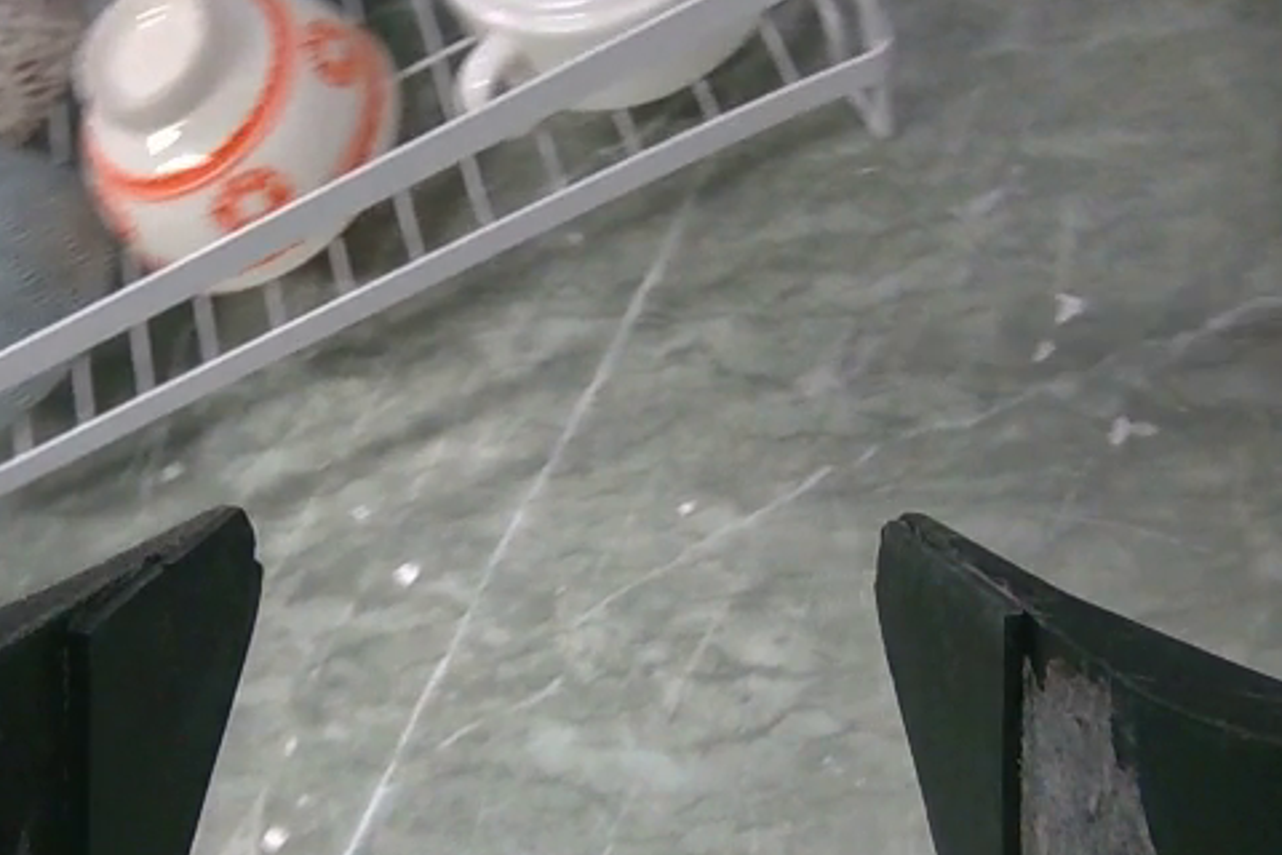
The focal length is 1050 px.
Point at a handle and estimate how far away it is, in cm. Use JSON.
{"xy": [492, 60], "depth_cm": 30.9}
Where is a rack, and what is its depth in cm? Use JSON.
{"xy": [474, 185], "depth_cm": 39.0}
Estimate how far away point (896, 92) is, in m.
0.357
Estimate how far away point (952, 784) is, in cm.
12.0
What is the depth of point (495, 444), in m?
0.361
